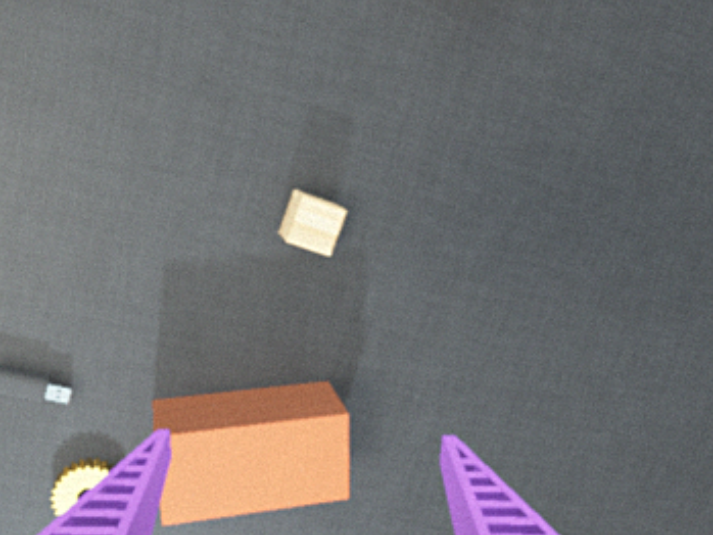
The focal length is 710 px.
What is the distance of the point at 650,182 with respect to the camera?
0.44 meters

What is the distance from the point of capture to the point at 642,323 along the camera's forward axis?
46.5 centimetres

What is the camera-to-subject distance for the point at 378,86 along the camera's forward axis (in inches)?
15.02

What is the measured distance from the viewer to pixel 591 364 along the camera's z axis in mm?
461

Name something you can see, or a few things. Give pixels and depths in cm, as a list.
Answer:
- plug (25, 384): 35.1 cm
- gear (76, 480): 37.1 cm
- block (311, 223): 36.2 cm

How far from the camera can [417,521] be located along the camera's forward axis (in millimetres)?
452

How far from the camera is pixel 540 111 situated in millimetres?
411

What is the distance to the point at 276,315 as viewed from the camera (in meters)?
0.39

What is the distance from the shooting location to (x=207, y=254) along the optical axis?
0.38 m
